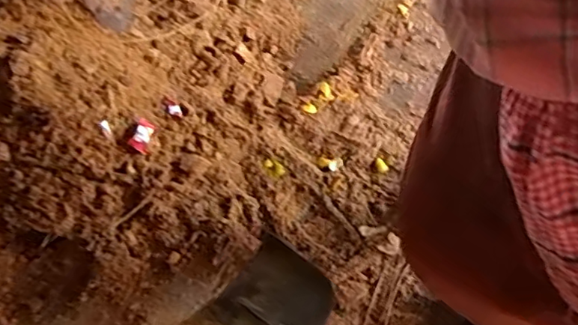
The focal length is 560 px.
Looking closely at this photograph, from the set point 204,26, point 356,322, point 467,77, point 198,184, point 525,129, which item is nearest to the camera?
point 525,129

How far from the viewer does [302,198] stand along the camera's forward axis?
50.60 inches

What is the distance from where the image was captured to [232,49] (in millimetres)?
1433

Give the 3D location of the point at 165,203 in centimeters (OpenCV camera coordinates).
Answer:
(-26.7, 8.9, 123.9)

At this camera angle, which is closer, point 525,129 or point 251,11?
point 525,129

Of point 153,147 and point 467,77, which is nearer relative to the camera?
point 467,77

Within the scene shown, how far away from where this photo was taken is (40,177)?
1216 mm

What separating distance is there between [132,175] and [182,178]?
0.106 metres

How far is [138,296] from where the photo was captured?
1.211 m

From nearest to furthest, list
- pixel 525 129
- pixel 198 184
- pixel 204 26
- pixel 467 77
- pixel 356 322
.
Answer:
pixel 525 129 → pixel 467 77 → pixel 356 322 → pixel 198 184 → pixel 204 26

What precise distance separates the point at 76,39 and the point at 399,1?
2.825ft

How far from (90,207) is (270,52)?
59.7 centimetres

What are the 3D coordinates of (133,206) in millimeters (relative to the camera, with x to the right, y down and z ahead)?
(-338, 96, 1253)

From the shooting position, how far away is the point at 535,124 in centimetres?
28.1

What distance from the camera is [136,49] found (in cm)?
136.0

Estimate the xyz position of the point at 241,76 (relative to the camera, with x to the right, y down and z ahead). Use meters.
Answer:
(-0.116, -0.212, 1.398)

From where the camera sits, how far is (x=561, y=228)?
0.307 m

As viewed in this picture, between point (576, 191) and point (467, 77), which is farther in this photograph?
point (467, 77)

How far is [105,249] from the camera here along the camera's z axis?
1.221 m

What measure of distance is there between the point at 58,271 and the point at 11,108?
0.363 m

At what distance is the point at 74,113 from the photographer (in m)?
1.217

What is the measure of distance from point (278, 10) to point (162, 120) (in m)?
0.509

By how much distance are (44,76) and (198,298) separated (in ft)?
1.843
